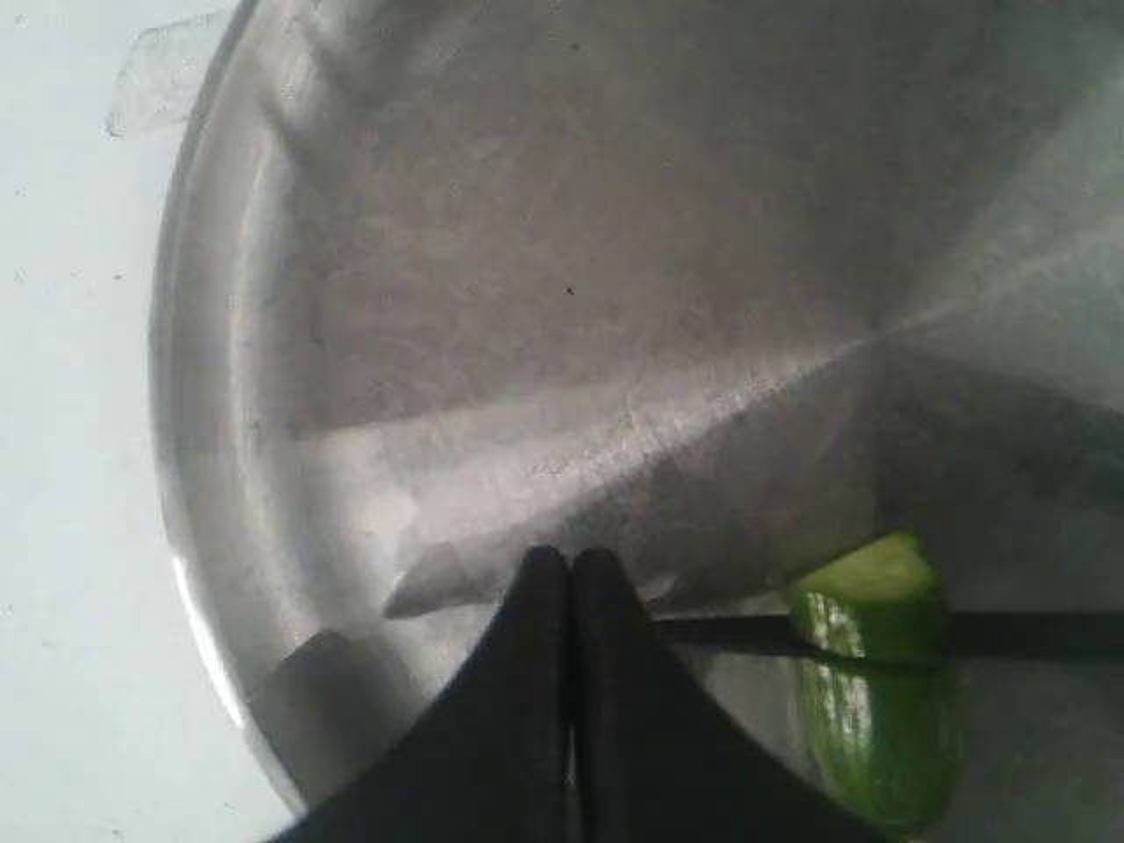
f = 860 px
Input: How broad is the cut round green slice near column 871, row 605 in cm? Number only.
Output: 2.1
Input: What's the length of the vector from the steel plate near column 724, row 290 to the cut round green slice near column 871, row 605 in cm? Number only.
Output: 6.2
Input: Depth reading at the steel plate in cm? Number only.
Output: 16.1
